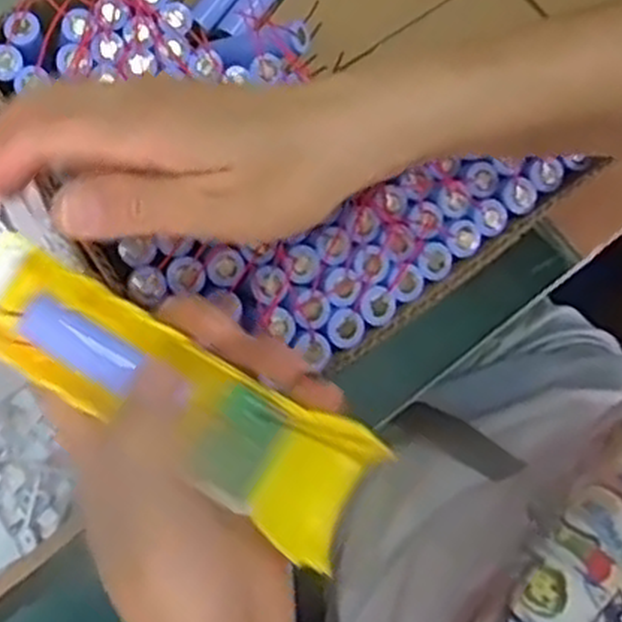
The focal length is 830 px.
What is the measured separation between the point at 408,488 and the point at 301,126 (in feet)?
0.957

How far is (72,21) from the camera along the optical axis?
1.279ft

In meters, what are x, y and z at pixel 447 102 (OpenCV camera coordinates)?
(0.049, -0.078, 0.315)

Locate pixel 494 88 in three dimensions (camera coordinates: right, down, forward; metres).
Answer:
(0.068, -0.085, 0.325)

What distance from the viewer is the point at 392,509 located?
52.9 centimetres

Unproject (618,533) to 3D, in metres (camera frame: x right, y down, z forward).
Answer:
(0.095, 0.068, 0.318)

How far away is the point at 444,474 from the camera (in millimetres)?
522

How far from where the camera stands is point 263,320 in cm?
39.5

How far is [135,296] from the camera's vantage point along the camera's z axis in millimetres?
381

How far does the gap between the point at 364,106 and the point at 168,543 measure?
0.537ft

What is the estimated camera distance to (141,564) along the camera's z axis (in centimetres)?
28.2

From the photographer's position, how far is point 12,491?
1.235ft

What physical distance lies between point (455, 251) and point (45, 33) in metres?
0.229

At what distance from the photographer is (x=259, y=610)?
0.317 metres

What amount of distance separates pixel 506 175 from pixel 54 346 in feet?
0.807

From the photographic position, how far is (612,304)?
3.449ft
